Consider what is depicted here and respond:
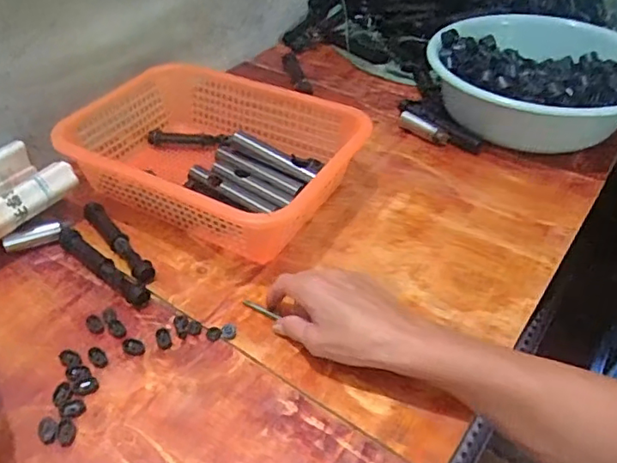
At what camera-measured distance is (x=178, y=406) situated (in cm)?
47.7

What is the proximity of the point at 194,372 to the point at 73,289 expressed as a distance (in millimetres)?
177

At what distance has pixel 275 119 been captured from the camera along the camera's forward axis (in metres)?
0.74

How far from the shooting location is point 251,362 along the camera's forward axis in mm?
516

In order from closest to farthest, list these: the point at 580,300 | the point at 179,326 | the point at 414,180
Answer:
the point at 179,326 < the point at 414,180 < the point at 580,300

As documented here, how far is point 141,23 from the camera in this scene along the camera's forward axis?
0.76m

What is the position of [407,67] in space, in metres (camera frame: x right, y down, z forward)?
(0.162, -0.274, 0.946)

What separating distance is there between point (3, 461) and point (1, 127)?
40.6 centimetres

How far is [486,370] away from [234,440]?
211 millimetres

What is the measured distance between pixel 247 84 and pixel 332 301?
14.94 inches

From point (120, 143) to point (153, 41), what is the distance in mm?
173

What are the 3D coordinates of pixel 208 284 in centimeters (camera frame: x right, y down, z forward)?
(-10.8, 5.7, 58.9)

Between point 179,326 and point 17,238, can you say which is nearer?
point 179,326

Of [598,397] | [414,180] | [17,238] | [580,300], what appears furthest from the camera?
[580,300]

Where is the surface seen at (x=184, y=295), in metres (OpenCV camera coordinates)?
(-0.131, 0.068, 0.577)

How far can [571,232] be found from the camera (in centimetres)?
66.5

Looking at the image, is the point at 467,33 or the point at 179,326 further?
the point at 467,33

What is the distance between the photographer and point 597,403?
1.421 ft

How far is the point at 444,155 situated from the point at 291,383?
41.4 cm

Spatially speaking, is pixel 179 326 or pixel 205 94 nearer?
pixel 179 326

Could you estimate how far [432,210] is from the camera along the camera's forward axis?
68.9 centimetres

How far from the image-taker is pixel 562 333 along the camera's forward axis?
1.32 m

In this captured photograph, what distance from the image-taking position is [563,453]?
432mm
